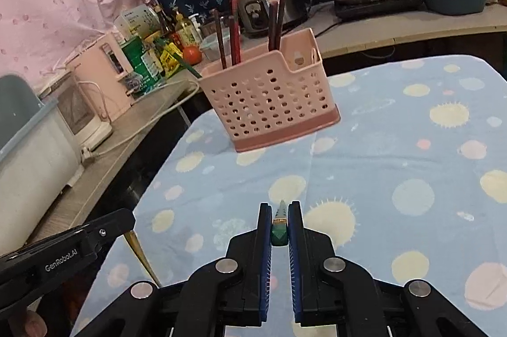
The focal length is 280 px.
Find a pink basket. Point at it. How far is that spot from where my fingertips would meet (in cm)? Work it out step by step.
Where the fingertips would meet: pixel (283, 220), depth ≈ 12.9 cm
Pink basket: pixel (275, 97), depth ≈ 40.6 cm
Ahead = object depth − fingertip depth = 40.6 − 12.9 = 27.7 cm
Right of the fingertips ≈ -1.0 cm
Down from the fingertips ≈ -10.6 cm
Total distance = √(ahead² + right² + down²) = √(27.7² + (-1.0)² + (-10.6)²) = 29.7 cm
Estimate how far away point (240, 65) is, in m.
0.370
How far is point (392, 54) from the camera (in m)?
0.628
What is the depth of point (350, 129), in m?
0.404
